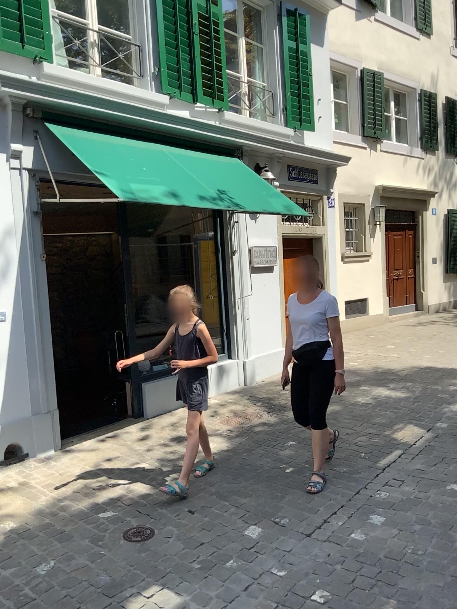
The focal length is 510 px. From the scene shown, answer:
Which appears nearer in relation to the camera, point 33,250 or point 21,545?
point 21,545

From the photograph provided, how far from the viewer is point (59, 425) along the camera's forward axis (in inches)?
180

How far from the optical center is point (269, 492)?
11.5 ft

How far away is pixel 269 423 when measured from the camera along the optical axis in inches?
192

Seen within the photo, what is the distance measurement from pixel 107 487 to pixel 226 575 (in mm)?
1408

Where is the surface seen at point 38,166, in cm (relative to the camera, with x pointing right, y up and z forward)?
(-165, 117, 437)

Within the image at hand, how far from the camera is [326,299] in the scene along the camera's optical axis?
3.62m

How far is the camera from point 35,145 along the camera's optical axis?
14.2 ft

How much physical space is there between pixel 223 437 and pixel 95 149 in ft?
9.24

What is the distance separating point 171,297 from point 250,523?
5.14 feet

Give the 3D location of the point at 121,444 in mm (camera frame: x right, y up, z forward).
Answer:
(-989, -1302, 4645)

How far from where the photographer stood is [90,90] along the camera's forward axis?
4.65 metres

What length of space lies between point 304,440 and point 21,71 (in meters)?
3.89

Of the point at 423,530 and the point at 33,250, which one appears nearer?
the point at 423,530

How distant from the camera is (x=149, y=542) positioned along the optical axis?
2924 mm

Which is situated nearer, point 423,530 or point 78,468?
point 423,530

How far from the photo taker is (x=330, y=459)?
13.0ft

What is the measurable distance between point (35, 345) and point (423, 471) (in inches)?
128

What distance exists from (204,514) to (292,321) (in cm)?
140

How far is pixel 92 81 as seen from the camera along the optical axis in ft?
15.8

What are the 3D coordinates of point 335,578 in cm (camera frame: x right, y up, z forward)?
(53, -137, 253)
